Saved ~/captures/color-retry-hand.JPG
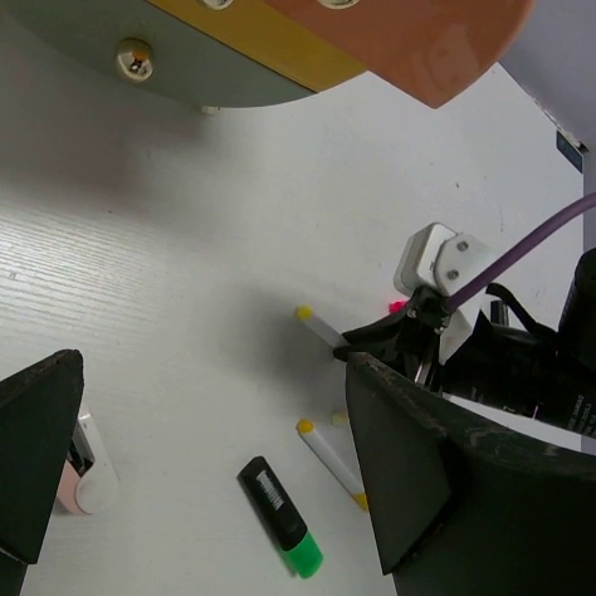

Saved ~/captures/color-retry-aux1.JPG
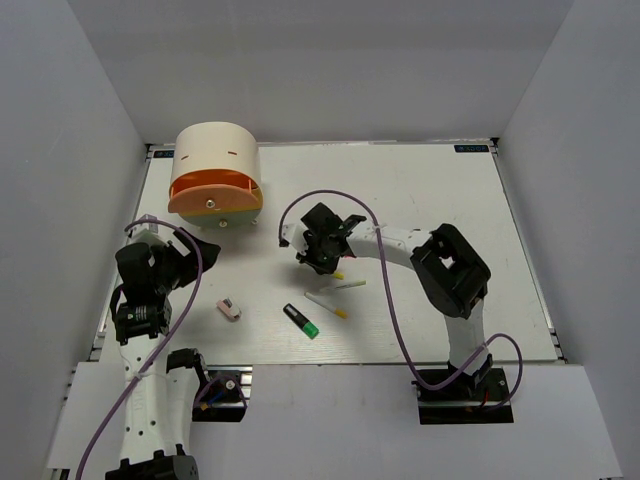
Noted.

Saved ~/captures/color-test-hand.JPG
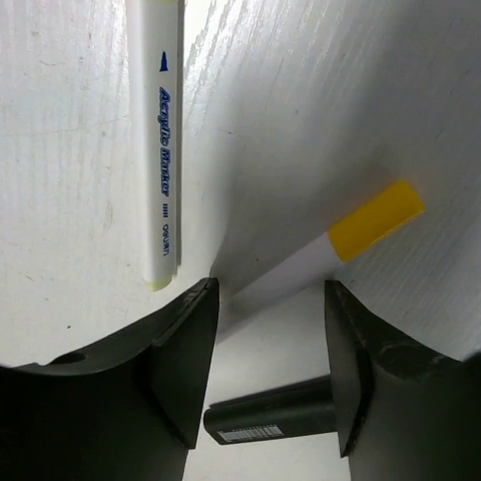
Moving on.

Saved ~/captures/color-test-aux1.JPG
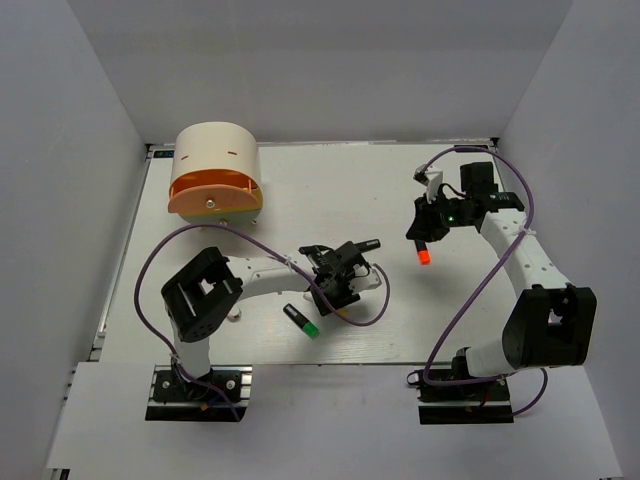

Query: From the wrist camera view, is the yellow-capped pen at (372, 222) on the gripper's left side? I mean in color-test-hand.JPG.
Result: nope
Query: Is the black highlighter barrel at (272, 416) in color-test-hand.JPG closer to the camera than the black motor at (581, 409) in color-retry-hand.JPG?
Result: yep
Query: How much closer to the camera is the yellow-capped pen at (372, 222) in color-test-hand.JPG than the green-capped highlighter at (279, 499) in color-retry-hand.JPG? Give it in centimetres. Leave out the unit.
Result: 24.5
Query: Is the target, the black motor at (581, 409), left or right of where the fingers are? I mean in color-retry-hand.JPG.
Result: right
